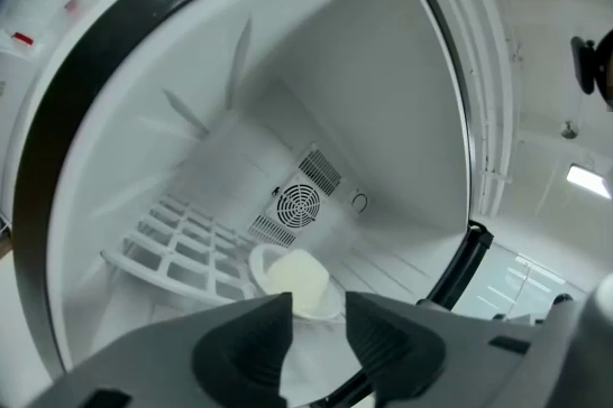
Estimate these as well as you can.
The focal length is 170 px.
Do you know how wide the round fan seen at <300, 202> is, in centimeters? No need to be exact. Roughly 8 cm
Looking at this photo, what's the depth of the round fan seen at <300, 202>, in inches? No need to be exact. Roughly 11 in
